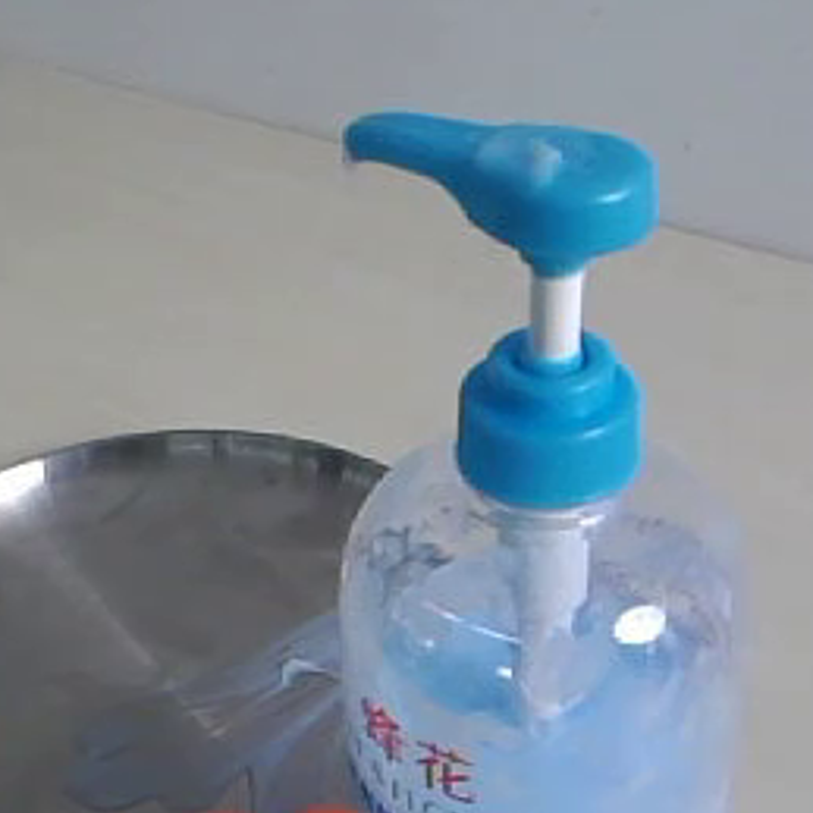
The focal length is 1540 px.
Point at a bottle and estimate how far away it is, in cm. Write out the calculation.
Location: (541, 572)
Opposite edges: (343, 621), (736, 621)
Size in pixels = 736 − 343 = 393 px
Actual size ≈ 8.0 cm
Distance = focal length × actual size ÷ size in pixels = 1540 × 8.0 ÷ 393 = 31.3 cm
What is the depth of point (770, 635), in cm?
54.3
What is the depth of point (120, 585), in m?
0.591
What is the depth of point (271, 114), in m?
0.890
